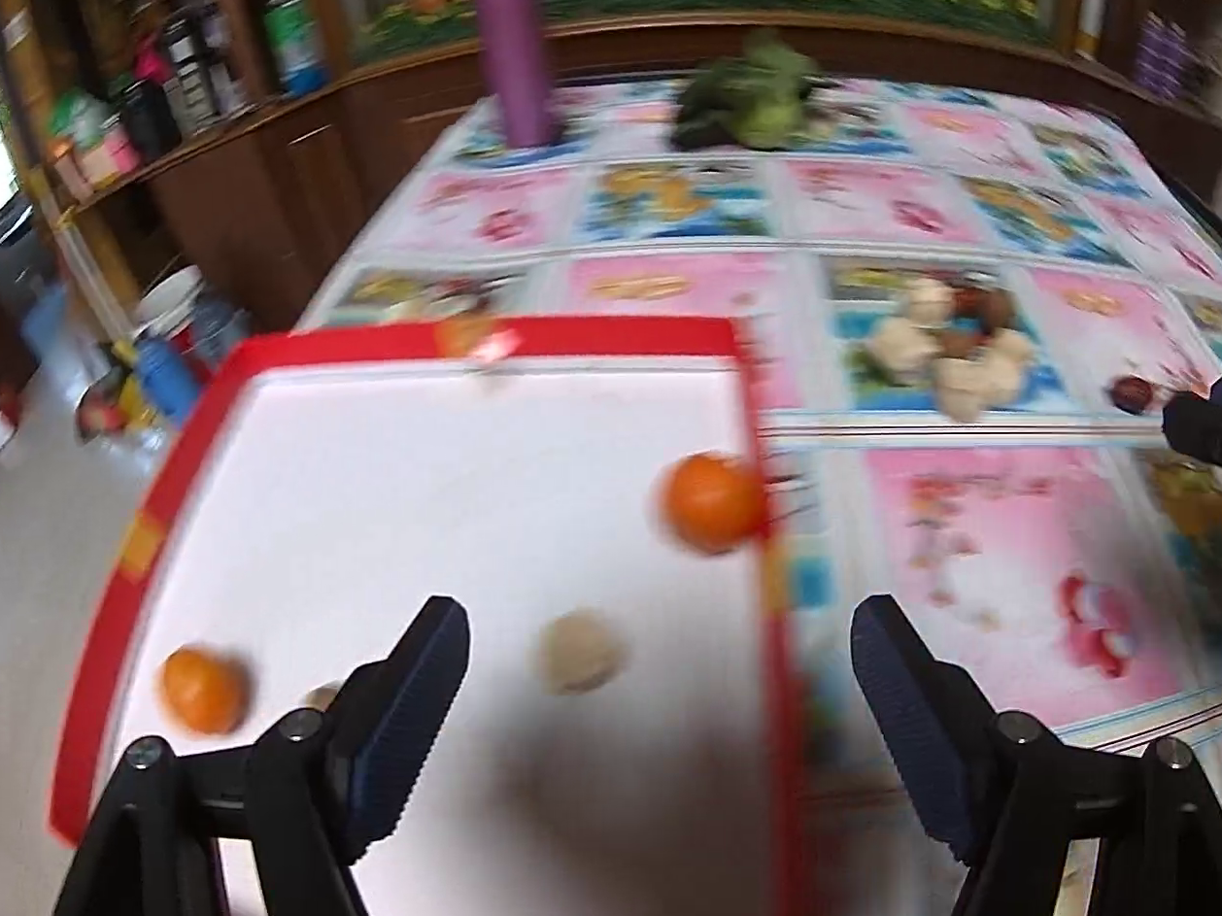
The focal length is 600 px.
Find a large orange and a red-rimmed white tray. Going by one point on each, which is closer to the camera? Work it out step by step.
Large orange: pixel (710, 505), depth: about 19.2 cm
Red-rimmed white tray: pixel (324, 340), depth: about 26.4 cm
Compare the depths: 19.2 < 26.4
Closer to the camera: large orange
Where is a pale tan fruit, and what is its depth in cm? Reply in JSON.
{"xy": [579, 653], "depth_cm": 17.1}
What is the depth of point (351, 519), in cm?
22.0
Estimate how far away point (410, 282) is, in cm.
34.5
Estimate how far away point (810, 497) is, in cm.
22.7
